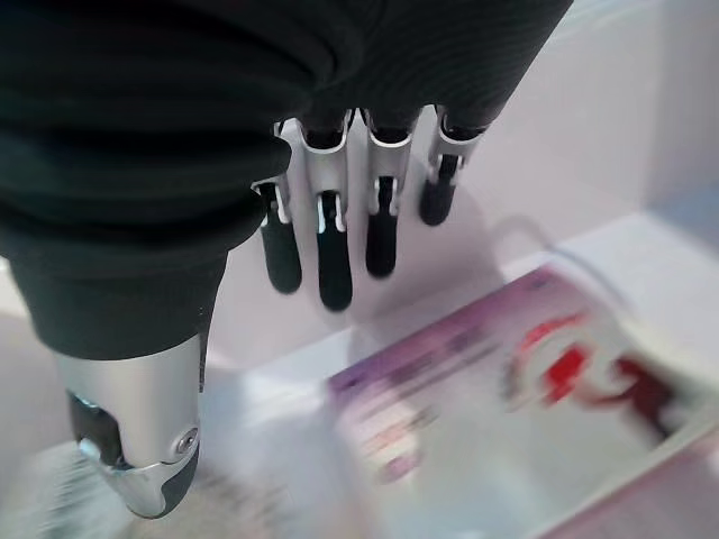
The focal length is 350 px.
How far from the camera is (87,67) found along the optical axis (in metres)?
0.034

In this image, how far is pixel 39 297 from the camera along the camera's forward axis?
0.048 m

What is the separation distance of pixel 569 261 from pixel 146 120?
0.196 metres

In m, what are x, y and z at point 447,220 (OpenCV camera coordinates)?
(0.043, -0.024, 0.161)

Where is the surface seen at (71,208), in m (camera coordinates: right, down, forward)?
(-0.034, -0.008, 0.042)

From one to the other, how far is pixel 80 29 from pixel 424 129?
0.364 ft

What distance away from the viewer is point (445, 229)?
0.538 feet

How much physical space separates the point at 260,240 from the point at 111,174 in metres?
0.109

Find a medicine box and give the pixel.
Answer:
(506, 394)

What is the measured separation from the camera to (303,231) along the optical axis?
0.490 ft

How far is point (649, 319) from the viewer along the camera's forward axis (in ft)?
0.497

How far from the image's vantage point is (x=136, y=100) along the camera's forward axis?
0.125ft

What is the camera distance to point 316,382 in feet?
0.565

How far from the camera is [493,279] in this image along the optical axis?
0.184 meters

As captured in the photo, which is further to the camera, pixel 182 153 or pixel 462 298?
pixel 462 298

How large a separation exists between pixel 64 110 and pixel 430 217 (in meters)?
0.135
